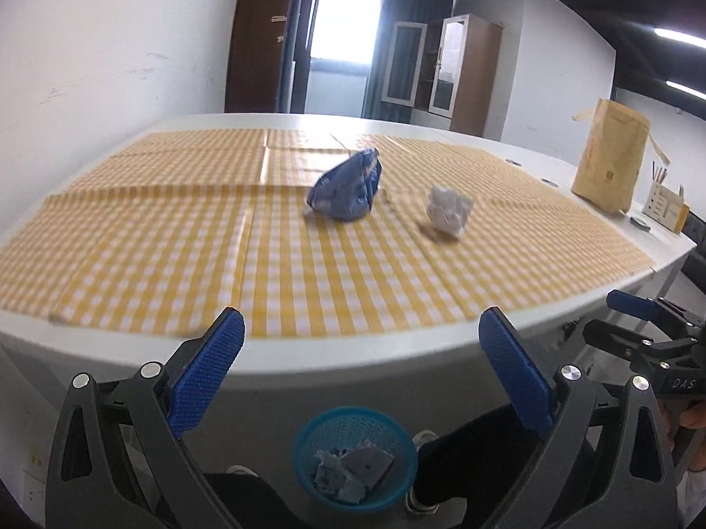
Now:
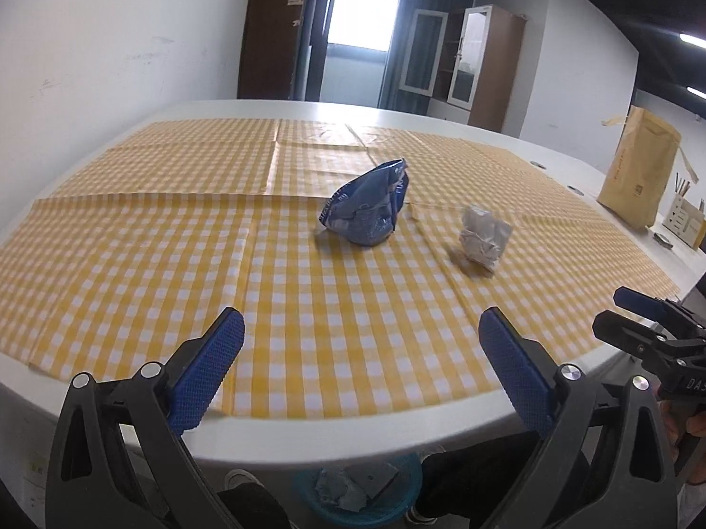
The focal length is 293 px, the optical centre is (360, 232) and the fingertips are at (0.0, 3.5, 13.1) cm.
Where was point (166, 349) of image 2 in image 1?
[174, 314]
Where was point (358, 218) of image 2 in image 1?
[338, 196]
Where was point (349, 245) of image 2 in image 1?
[332, 222]
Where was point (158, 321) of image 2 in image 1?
[167, 292]
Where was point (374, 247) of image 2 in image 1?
[353, 221]
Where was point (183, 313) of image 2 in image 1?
[189, 285]
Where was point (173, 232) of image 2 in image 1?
[178, 220]
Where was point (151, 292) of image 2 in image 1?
[159, 270]
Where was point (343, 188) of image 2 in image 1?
[325, 174]
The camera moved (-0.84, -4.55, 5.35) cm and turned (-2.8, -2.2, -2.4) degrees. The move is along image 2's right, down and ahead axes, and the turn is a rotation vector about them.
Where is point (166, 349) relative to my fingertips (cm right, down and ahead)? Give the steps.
Match in image 1: (174, 314)
Lens distortion: too large to triangulate
Estimated depth ≈ 15.7 cm
Right of the camera ≈ -13.4 cm
Down from the camera ≈ 8.0 cm
From the fingertips = (right, down, depth) − fingertips = (-13.4, 8.0, 15.7) − (0.0, 3.5, 13.1) = (-13.4, 4.5, 2.6) cm
Between the fingers? no
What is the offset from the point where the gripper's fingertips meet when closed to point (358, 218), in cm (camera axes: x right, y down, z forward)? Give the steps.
Match in image 1: (338, 196)
Lens distortion: small
Corrected for the turn = (338, 196) rotated by (2.8, 2.2, 2.4) degrees = (351, 181)
Parallax in y = 181 − 218 = -37 px
Pixels from centre = 181 − 232 = -51 px
Depth = (focal length × move down − pixels from centre × move ahead) ÷ parallax = (293 × (-4.55) − (-51) × 5.35) ÷ (-37) = (-1333.15 − (-272.85)) ÷ (-37) = -1060.3 ÷ (-37) = 28.7 cm
Right of the camera = (x − centre x) × depth ÷ focal length = (358 − 360) × 28.7 ÷ 293 = -0.2 cm
Down from the camera = (y − centre y) × depth ÷ focal length = (218 − 232) × 28.7 ÷ 293 = -1.4 cm
From the fingertips = (right, down, depth) − fingertips = (-0.2, -1.4, 28.7) − (0.0, 3.5, 13.1) = (-0.2, -4.9, 15.6) cm
Between the fingers? no
